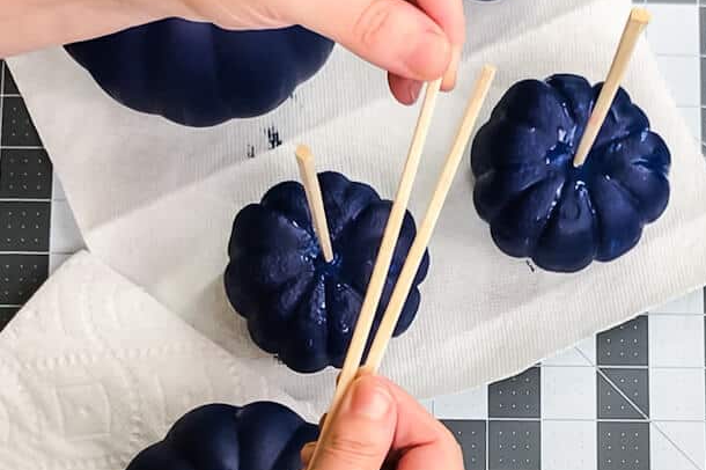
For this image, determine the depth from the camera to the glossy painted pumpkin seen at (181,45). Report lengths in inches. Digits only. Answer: 29.0
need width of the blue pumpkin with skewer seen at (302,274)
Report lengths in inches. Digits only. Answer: 3.5
